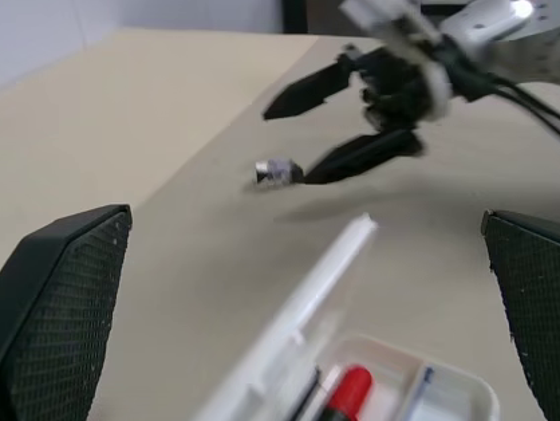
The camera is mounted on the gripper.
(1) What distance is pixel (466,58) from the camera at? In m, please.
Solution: 0.339m
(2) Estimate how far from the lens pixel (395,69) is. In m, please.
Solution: 0.343m
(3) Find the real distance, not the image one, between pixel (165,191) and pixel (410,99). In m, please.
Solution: 0.222m
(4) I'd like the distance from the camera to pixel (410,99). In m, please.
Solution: 0.344m
